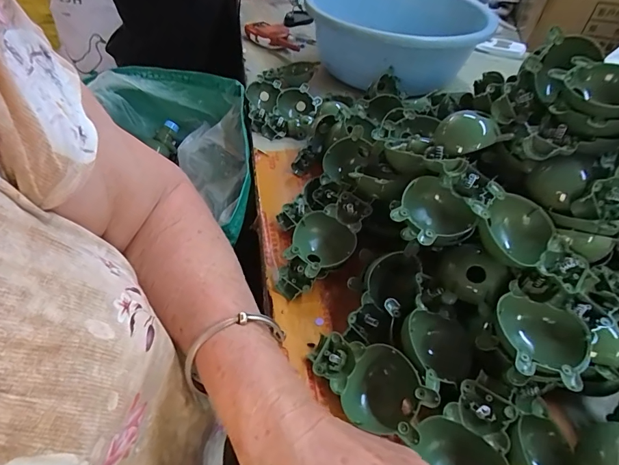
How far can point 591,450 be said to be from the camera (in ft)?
0.87

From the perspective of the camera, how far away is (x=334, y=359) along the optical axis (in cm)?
30.7

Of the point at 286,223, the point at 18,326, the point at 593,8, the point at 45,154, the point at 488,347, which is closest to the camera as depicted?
the point at 18,326

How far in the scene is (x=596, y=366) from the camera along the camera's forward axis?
0.29 meters

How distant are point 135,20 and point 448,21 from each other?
764mm

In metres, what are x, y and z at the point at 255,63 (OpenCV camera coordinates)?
(-0.110, -0.341, 0.772)

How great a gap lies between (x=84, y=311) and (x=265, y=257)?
0.774 ft

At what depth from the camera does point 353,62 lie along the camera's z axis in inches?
26.66

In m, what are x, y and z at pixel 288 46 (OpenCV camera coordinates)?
(-0.042, -0.368, 0.760)

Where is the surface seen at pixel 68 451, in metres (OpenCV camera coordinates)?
(-0.098, 0.089, 0.153)

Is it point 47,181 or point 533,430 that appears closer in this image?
point 47,181

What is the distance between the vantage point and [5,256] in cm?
14.3

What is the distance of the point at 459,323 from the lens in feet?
1.06

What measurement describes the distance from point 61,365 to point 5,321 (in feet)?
0.09

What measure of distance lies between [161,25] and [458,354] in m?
1.00

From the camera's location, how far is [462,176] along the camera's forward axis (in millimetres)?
340

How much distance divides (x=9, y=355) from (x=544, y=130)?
366 millimetres

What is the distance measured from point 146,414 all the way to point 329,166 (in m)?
0.30

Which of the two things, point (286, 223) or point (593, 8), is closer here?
point (286, 223)

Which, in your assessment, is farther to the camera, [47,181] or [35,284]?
[47,181]

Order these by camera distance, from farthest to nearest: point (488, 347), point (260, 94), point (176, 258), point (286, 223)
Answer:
point (260, 94) > point (286, 223) > point (488, 347) > point (176, 258)

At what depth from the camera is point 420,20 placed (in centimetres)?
79.6

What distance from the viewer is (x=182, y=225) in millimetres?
274
